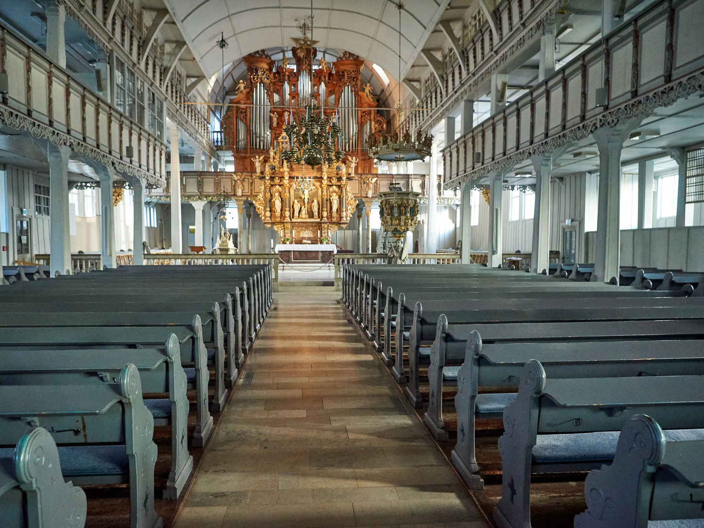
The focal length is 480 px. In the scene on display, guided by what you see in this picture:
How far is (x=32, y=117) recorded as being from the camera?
7377mm

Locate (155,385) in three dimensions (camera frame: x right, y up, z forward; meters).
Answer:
(-1.02, -0.63, 2.45)

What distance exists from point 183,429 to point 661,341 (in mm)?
2662

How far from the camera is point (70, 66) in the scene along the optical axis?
1332 cm

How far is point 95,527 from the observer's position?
2.16 m

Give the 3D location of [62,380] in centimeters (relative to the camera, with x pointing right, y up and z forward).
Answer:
(-136, -55, 222)

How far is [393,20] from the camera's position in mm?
15219

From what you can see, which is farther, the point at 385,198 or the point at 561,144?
the point at 385,198

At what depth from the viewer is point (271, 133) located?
2319 cm

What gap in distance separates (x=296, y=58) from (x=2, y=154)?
14327 millimetres

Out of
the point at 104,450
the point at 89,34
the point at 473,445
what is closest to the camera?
the point at 104,450

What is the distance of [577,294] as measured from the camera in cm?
485

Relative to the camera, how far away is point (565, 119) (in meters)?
8.54

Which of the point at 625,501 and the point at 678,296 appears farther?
the point at 678,296

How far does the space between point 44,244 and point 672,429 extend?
17106 mm

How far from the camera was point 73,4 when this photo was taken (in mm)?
9243

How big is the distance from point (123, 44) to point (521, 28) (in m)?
9.64

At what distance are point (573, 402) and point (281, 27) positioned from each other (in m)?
19.4

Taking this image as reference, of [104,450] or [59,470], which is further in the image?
[104,450]

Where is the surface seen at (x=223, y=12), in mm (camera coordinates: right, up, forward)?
(-4132, 8096, 15266)

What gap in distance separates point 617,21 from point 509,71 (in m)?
3.86

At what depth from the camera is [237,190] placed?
20679mm

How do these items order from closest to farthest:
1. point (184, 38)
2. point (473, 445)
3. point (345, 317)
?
point (473, 445) → point (345, 317) → point (184, 38)
